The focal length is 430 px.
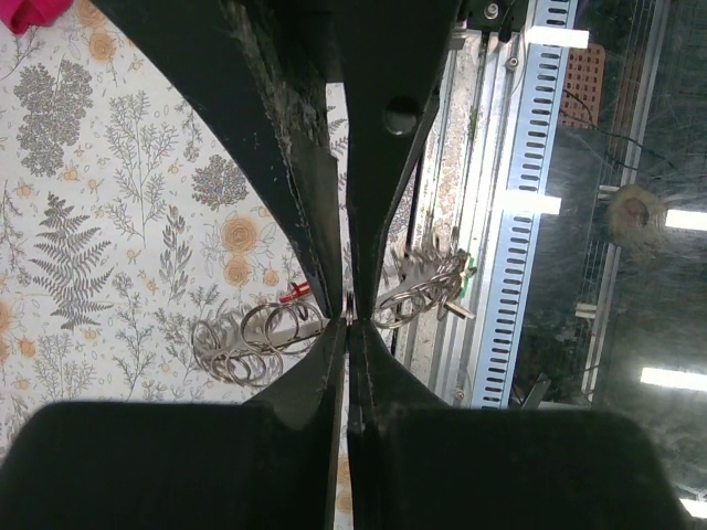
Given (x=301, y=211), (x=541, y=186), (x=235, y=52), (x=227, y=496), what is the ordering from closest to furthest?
(x=227, y=496) → (x=235, y=52) → (x=301, y=211) → (x=541, y=186)

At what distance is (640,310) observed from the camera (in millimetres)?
448

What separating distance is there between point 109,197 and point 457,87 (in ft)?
1.29

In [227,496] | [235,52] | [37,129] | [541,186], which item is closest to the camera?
[227,496]

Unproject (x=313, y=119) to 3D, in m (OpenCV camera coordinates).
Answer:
(-0.011, -0.038, 0.109)

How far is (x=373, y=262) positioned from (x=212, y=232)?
38.5 centimetres

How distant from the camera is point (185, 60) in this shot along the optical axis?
0.08m

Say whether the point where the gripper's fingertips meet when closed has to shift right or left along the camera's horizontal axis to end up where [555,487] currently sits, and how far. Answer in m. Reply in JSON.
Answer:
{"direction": "right", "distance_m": 0.018}

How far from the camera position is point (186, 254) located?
0.47 metres

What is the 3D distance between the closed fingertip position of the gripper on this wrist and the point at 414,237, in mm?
319

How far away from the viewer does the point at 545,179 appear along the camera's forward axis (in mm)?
442

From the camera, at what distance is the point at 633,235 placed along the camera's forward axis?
44.2 cm

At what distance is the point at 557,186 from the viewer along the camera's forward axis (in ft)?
1.45

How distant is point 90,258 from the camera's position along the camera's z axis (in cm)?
48.3

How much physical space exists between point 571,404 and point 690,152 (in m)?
0.29

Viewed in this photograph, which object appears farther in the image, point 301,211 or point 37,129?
point 37,129

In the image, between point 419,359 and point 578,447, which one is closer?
point 578,447

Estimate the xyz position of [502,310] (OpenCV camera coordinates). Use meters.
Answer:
(0.156, 0.043, 0.460)

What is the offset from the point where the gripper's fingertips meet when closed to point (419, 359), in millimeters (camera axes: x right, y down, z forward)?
(72, 78, 320)

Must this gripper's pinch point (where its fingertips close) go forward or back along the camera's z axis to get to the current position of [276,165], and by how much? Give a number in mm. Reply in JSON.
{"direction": "back", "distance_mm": 51}

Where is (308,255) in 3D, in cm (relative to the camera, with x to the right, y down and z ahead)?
(-1.4, -0.4, 12.3)

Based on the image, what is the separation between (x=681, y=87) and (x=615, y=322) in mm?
245

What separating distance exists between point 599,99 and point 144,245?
0.51 meters

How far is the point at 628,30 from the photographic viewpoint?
0.42 meters

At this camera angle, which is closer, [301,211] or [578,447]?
[578,447]

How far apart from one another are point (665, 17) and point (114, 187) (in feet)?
1.96

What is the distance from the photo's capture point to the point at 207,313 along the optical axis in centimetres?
48.0
